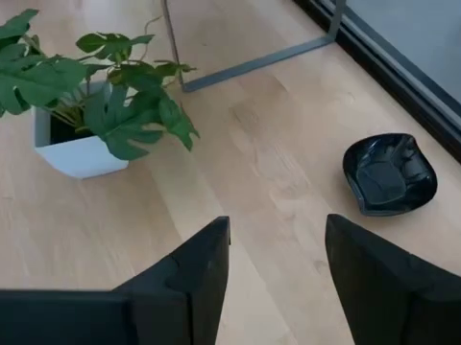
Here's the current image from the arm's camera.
Question: How much does the wrist need to advance for the fingertips to be even with the irregular black plate located at 390,173?
Options: 41 mm | 88 mm | 189 mm | 19 mm
Answer: 189 mm

Question: Do we move right or left to line up with the irregular black plate located at 390,173?
Options: right | left
Answer: right

